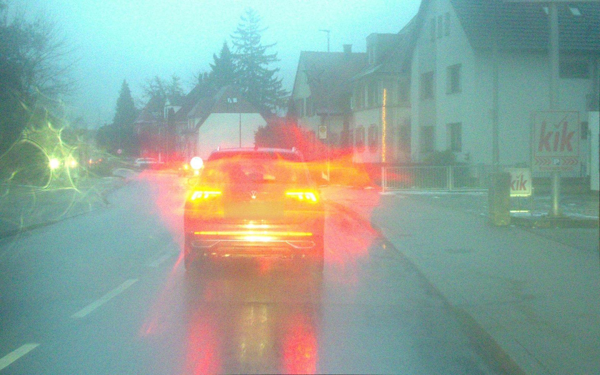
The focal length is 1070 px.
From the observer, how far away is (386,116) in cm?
6607

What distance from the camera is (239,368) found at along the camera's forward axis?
12832 millimetres

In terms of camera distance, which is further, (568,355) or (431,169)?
(431,169)

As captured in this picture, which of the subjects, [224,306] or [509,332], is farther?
[224,306]

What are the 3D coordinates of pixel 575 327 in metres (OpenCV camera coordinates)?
(2.32, 1.19, 8.95)

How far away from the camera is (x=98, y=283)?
12.4 m

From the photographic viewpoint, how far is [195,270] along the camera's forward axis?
12842 millimetres

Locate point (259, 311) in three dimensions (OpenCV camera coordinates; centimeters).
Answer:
(-46, 152, 1286)

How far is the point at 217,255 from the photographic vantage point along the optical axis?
12.8 m

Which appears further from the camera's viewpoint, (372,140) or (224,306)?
(372,140)

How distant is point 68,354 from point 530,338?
3.58m

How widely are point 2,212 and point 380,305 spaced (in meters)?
17.5

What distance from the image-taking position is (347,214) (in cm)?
1292

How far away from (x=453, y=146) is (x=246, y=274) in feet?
135

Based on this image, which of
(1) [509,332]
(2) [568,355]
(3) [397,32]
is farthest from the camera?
(3) [397,32]

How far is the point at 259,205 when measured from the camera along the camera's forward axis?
507 inches

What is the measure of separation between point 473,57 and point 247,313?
1536 inches

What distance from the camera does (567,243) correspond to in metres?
17.4

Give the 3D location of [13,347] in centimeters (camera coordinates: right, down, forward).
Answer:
(-213, 122, 803)

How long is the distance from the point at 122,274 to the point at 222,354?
1.55m

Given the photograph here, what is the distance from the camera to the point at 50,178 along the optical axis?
55615mm

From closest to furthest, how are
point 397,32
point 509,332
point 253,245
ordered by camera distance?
point 509,332 < point 253,245 < point 397,32

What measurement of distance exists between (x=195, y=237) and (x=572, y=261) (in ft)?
17.6
